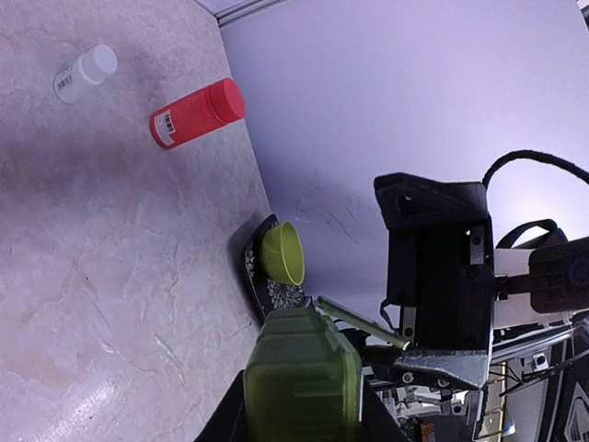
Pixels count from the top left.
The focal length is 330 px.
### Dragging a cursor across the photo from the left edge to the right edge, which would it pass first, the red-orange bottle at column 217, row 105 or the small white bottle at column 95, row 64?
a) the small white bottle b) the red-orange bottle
a

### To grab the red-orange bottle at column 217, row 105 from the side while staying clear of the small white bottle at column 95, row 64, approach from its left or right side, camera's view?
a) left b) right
b

